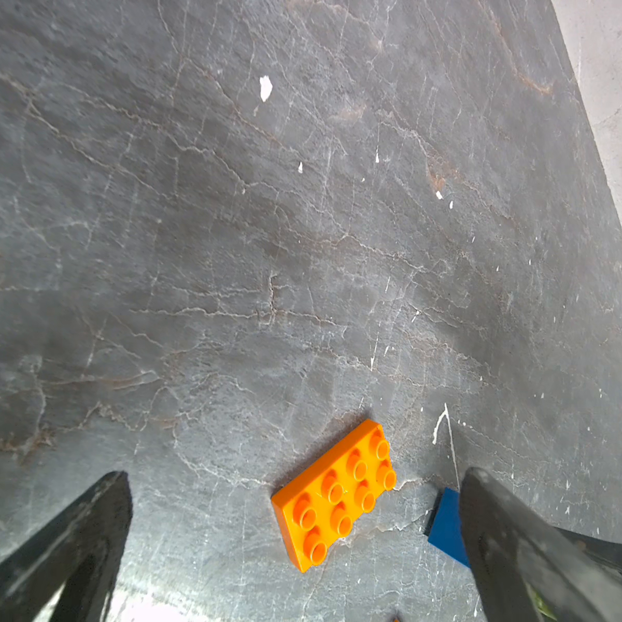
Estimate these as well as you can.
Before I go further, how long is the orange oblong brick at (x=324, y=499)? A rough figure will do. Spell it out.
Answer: six centimetres
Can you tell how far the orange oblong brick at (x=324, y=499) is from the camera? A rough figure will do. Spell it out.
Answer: fifteen centimetres
